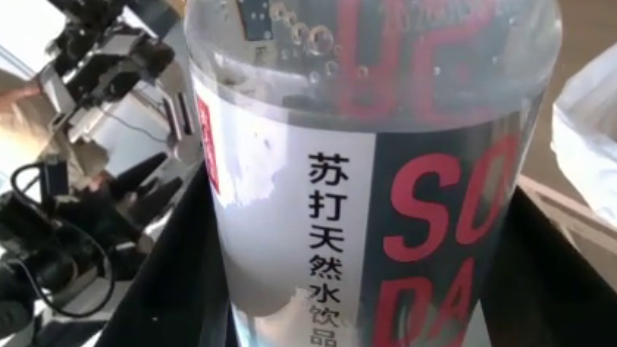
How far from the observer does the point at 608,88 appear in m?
0.55

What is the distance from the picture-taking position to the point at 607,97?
55.5cm

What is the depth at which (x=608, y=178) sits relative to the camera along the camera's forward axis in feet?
1.68

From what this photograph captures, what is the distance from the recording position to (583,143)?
546 millimetres
